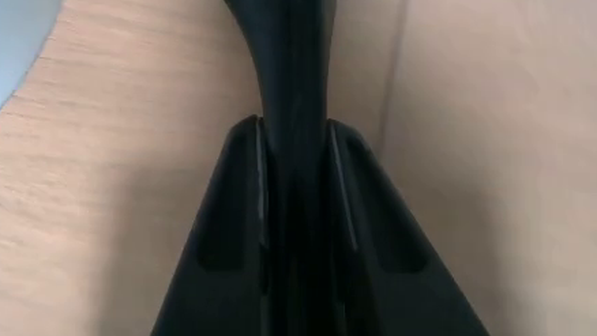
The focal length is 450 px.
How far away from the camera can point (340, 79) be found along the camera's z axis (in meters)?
0.129

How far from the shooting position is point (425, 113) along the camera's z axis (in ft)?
0.410

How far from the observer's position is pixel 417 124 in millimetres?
125

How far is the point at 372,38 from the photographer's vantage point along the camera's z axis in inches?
5.16
